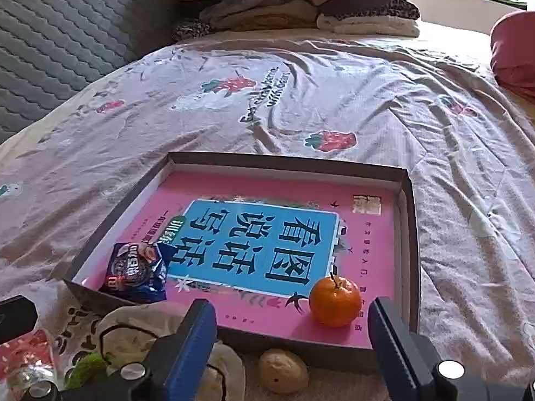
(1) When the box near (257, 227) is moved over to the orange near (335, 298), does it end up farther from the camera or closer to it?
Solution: Closer.
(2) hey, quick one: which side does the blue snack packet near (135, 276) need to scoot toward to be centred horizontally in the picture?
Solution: Right.
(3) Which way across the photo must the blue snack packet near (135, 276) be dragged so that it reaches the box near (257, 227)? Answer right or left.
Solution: Right.
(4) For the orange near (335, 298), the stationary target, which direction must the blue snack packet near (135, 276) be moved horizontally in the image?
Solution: Right.
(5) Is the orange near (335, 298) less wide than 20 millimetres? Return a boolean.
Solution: False
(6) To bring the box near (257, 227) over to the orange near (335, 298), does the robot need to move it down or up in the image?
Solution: Down.
